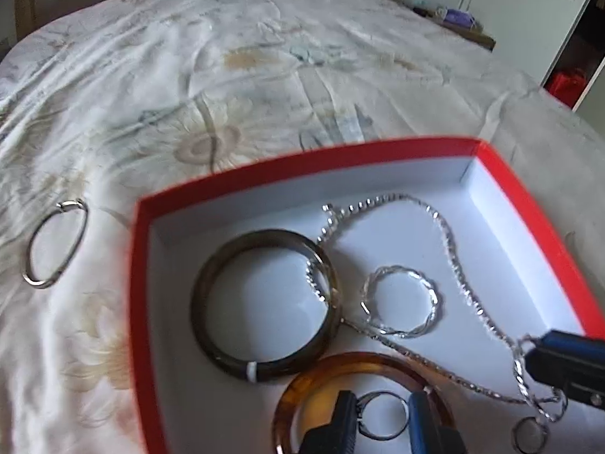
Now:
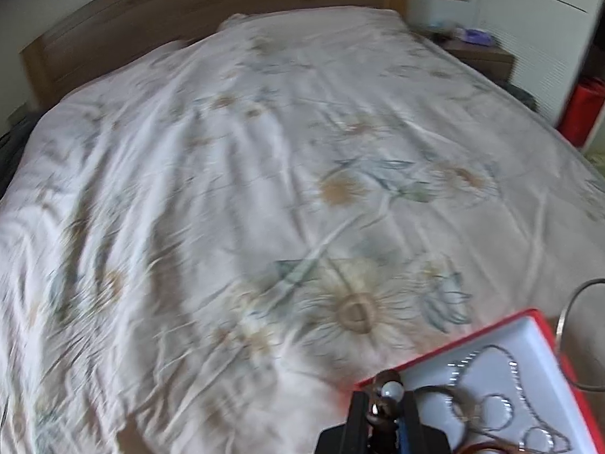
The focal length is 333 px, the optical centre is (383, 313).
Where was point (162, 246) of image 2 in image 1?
[47, 111]
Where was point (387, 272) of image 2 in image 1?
[266, 110]
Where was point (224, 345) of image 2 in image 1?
[48, 191]
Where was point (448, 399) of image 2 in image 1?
[308, 263]
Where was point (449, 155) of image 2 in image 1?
[391, 51]
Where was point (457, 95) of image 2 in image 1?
[418, 29]
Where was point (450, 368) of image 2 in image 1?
[323, 214]
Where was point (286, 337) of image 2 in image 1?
[102, 167]
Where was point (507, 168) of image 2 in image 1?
[460, 70]
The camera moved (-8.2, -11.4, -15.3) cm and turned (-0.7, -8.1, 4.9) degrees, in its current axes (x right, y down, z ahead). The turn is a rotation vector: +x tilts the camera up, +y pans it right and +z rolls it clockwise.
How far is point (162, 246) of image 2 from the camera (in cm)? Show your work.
Match in image 1: (47, 111)
Lens distortion: too large to triangulate
Estimated depth ~ 37.4 cm
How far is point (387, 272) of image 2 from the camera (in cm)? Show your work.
Match in image 1: (266, 110)
Lens distortion: too large to triangulate
Estimated depth ~ 38.7 cm
